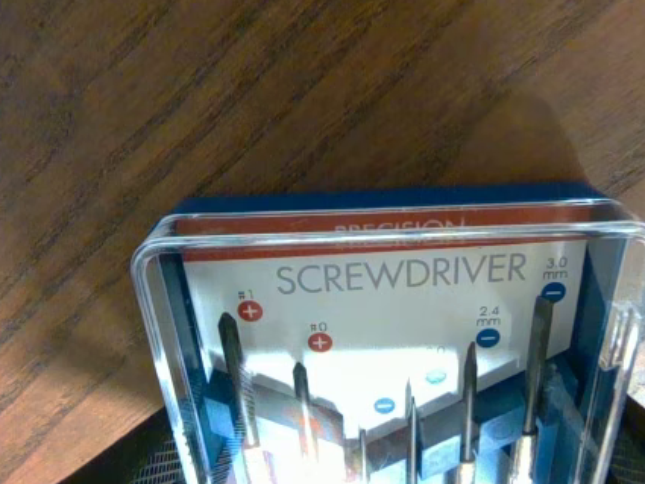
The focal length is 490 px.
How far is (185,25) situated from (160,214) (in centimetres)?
2.9

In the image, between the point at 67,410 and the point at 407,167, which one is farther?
the point at 67,410

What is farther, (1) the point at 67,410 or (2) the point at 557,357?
(1) the point at 67,410

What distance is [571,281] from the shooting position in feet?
0.228

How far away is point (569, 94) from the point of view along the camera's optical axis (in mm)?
69

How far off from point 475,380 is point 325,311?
1.06 inches

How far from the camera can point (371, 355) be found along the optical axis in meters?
0.074

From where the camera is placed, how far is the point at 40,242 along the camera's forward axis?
8.6cm

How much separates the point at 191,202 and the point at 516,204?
4.6 cm

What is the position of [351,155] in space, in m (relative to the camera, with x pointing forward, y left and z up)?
(0.075, -0.005, 0.013)

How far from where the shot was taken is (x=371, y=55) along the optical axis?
69 millimetres

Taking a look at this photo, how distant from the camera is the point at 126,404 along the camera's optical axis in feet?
0.327

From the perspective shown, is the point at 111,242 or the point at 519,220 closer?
the point at 519,220

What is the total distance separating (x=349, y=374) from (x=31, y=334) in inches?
2.39

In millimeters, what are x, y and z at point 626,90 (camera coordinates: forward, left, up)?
(68, -44, 22)

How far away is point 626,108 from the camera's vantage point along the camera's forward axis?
0.069 metres

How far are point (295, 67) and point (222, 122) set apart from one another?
0.045ft

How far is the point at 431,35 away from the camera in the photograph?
68 millimetres

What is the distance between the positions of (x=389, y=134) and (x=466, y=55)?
1.5cm

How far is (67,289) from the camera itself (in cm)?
8.9

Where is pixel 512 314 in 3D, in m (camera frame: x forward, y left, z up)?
(0.071, -0.028, -0.011)
